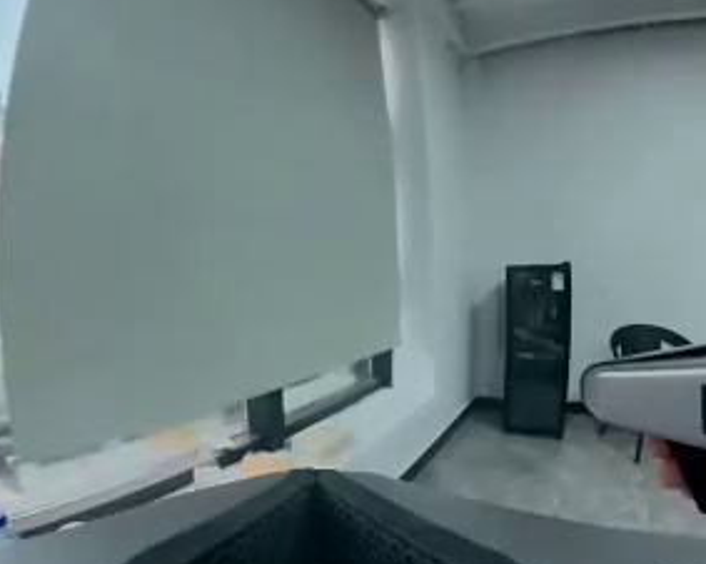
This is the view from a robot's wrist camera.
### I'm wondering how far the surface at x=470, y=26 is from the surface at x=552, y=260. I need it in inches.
72.6in

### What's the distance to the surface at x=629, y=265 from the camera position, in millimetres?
2209mm

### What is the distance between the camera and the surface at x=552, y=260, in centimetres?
245.8cm

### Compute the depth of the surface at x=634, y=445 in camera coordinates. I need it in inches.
73.4in

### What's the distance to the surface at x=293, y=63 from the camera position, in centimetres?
129.3cm

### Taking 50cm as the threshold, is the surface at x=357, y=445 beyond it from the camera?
Yes

